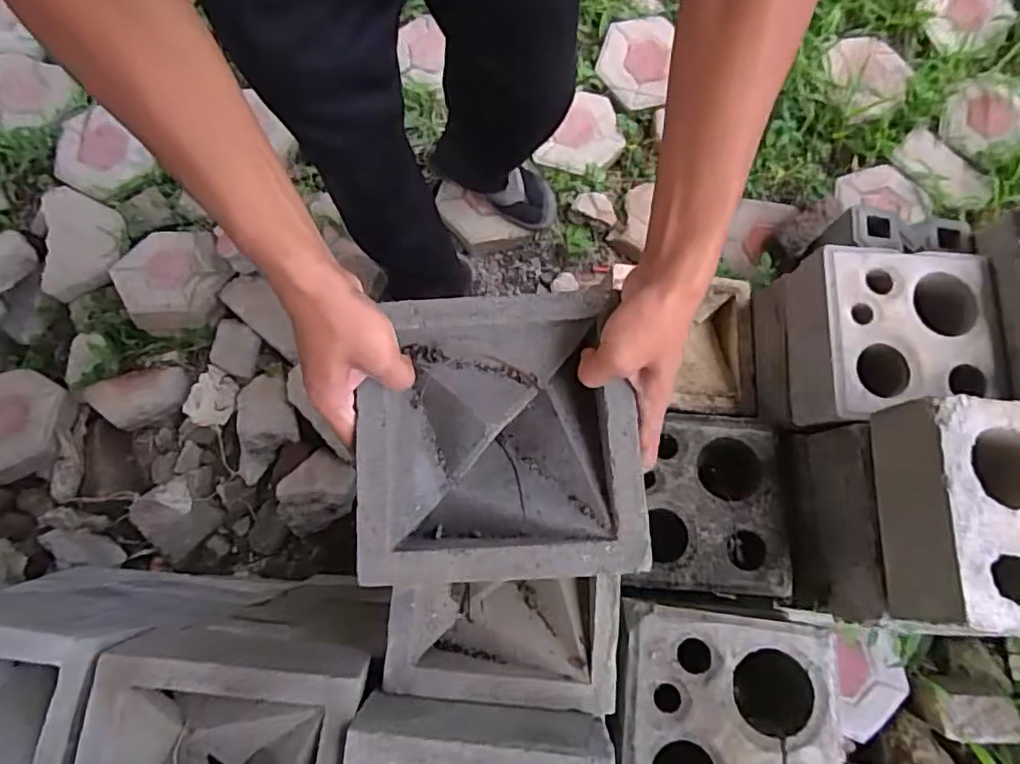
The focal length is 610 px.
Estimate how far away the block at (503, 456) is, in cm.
45.5
